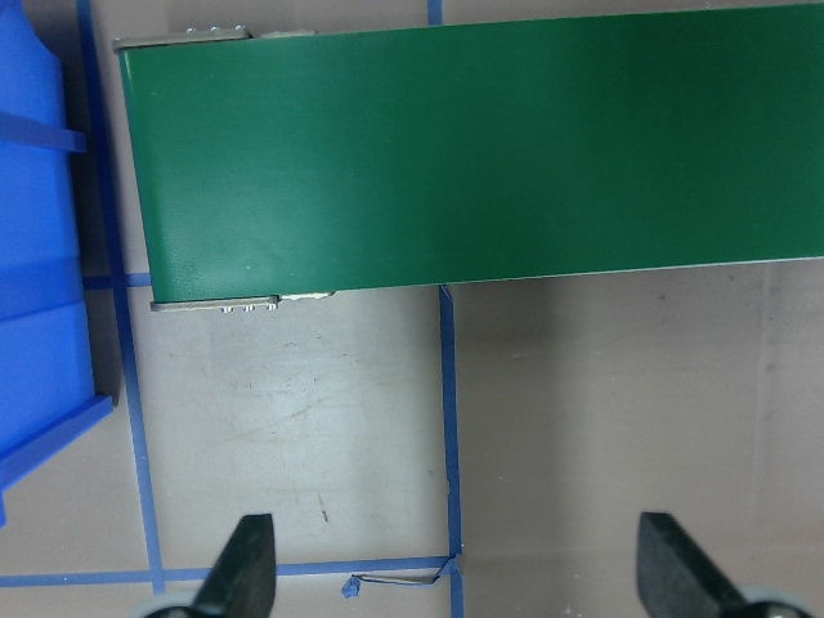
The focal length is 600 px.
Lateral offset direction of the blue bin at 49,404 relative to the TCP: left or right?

left

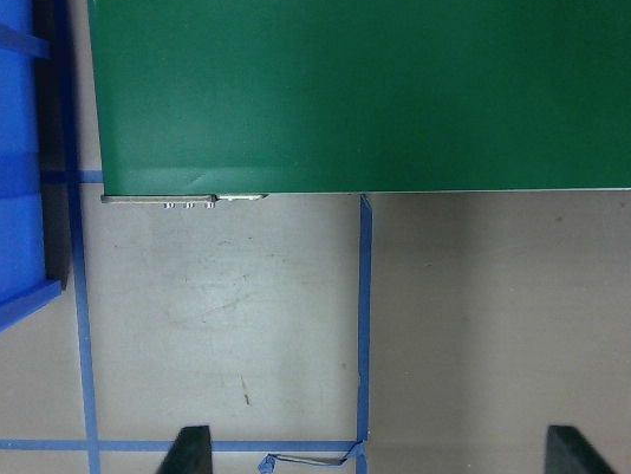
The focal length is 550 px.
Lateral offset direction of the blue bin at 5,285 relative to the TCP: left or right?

left

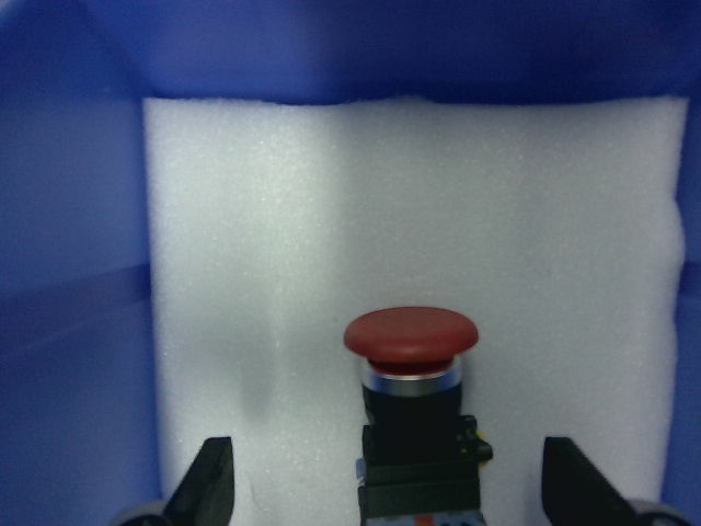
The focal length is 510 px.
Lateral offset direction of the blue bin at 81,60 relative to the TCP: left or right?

left

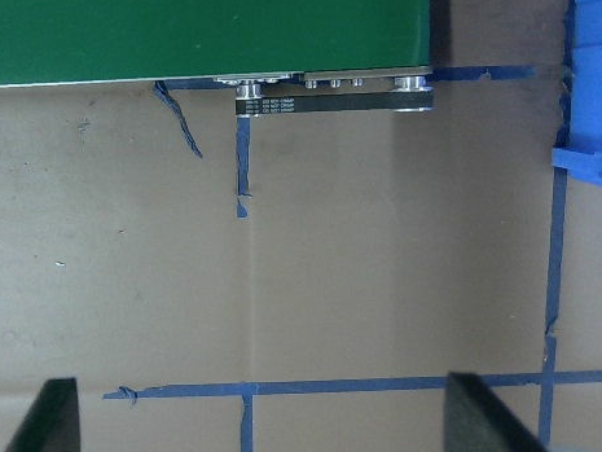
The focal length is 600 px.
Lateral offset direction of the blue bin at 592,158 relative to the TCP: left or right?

right

